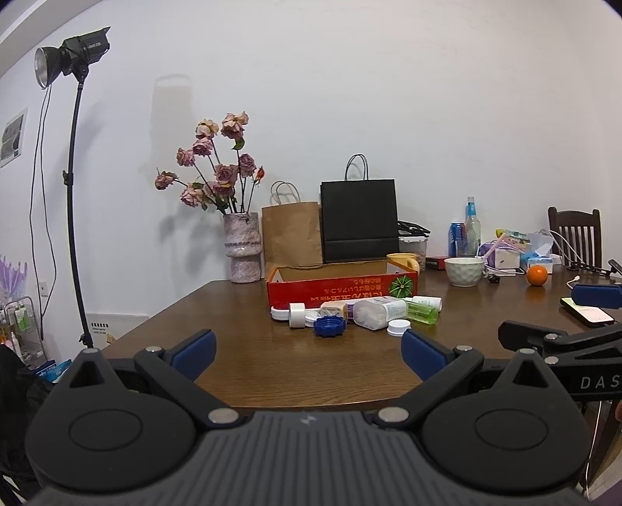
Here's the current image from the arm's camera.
Operator: Which object has the greater depth, the light stand near column 70, row 195 or the blue lid near column 329, row 326?
Robot: light stand
Operator: Find the distance between the green bottle near column 422, row 312 and the camera. Use mm. Just the number.
Robot: 486
Operator: Depth estimate for the white roll near column 297, row 314, please. Use mm. Just the number.
Robot: 508
Operator: hey which is further back, the brown bag near column 292, row 234 or the brown table near column 241, row 350
Robot: brown bag
